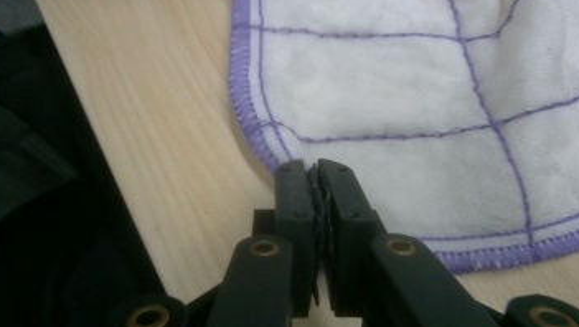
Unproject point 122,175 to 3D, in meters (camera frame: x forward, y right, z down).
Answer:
(0.118, -0.056, 0.004)

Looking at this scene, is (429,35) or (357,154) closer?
(357,154)

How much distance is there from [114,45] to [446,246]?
0.440 feet

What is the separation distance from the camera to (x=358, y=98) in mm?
119

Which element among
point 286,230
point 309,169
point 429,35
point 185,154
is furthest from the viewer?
point 429,35

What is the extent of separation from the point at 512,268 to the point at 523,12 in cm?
11.2

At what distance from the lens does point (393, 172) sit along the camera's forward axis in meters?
0.102

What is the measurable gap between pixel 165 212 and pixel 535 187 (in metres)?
0.122

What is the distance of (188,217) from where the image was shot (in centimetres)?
11.4

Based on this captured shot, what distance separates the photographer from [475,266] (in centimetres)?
9.2

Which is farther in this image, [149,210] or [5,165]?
[5,165]

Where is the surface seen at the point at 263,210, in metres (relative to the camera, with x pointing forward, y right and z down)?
(0.088, -0.007, 0.012)

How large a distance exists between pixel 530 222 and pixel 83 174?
0.239m

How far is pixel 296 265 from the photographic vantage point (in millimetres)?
74

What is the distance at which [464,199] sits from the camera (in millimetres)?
106

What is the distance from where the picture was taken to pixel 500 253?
93 millimetres

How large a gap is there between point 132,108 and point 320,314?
94 mm

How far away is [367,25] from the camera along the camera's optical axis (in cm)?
14.4

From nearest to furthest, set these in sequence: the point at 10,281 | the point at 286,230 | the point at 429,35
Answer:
the point at 286,230, the point at 429,35, the point at 10,281

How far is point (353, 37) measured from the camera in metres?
0.141

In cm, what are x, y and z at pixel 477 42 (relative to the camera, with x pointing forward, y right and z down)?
(14.3, 7.4, -4.8)

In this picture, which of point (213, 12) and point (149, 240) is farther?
point (213, 12)

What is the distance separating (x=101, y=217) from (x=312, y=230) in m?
0.191
